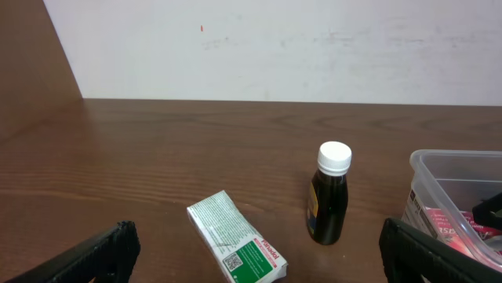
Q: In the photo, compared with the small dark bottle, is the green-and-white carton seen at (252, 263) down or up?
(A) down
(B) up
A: (A) down
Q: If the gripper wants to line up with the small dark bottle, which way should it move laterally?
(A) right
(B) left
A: (A) right
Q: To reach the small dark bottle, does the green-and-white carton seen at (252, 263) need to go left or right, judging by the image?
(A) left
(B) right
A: (B) right
